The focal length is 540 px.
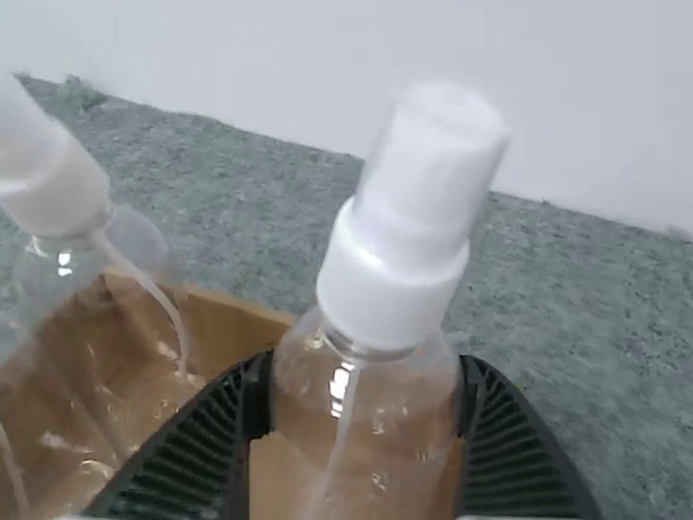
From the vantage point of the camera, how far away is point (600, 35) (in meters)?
0.253

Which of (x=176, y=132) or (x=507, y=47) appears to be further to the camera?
(x=176, y=132)

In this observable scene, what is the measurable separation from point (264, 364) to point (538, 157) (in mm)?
242

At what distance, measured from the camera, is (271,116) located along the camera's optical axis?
1.210 ft

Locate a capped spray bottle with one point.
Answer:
(412,242)

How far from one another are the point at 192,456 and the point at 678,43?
0.267 m

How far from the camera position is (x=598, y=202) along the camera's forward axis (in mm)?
312

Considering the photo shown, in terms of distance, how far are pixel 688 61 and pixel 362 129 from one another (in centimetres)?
17.7

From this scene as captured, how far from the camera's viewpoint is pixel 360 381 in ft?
0.352

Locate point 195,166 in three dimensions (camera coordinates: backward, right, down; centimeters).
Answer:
(-35.2, -9.8, -6.0)

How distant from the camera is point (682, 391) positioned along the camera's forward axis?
229 millimetres

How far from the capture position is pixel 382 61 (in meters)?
0.304

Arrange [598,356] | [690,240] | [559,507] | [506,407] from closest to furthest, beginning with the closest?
[559,507], [506,407], [598,356], [690,240]

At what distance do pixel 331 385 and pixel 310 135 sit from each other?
0.908 ft

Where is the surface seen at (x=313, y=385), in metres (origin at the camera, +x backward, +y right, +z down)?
(-0.112, -0.007, 0.026)

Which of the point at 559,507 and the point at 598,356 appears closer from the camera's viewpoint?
the point at 559,507

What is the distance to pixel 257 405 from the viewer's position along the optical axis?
0.116 meters

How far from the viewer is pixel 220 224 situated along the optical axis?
31.4 cm
